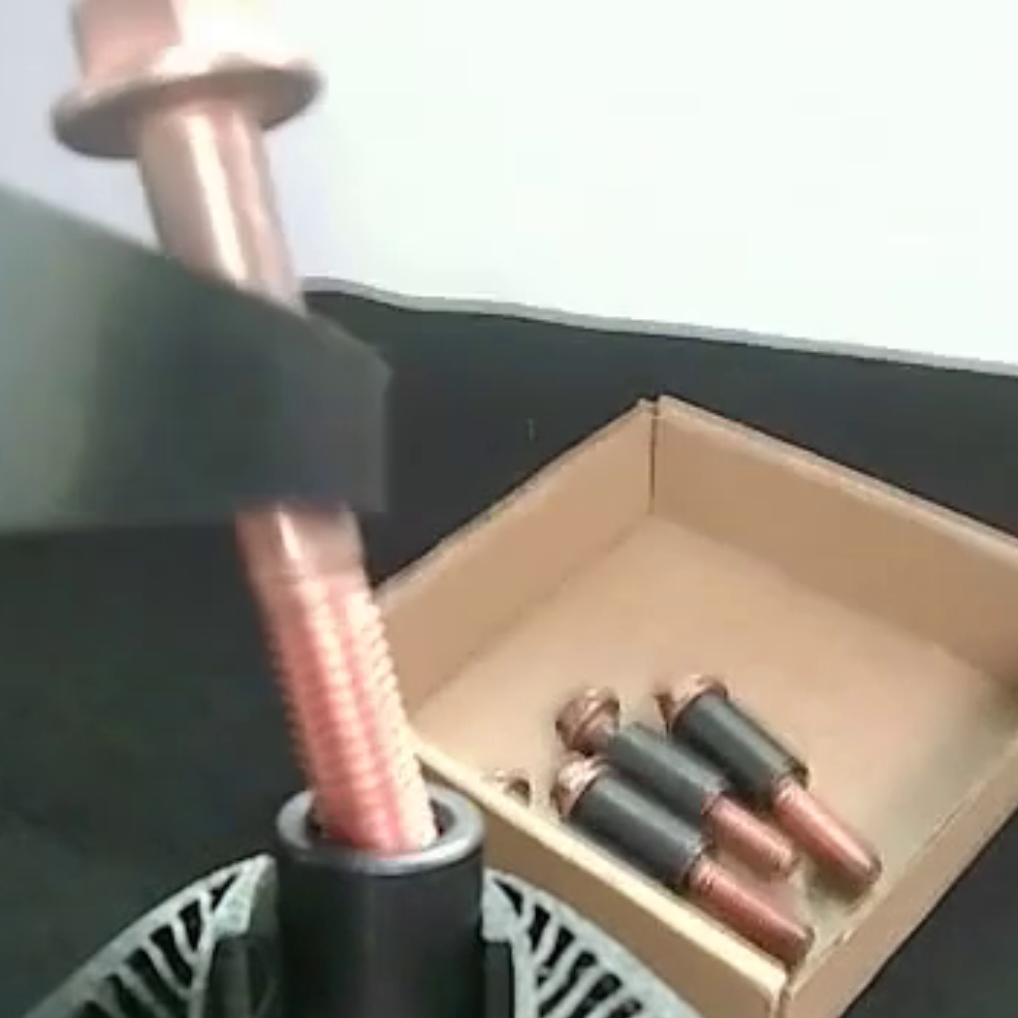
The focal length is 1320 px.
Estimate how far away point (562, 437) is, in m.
0.531
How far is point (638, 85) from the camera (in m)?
0.490
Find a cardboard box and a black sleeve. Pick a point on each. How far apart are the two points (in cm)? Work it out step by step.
Cardboard box: pixel (1004, 623), depth ≈ 37.0 cm
Black sleeve: pixel (379, 1004), depth ≈ 11.9 cm
Difference across the image ≈ 17.5 cm
Depth difference = 37.0 − 11.9 = 25.1 cm
Distance = √(difference across the image² + depth difference²) = √(17.5² + 25.1²) = 30.6 cm
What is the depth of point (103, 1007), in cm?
10.5
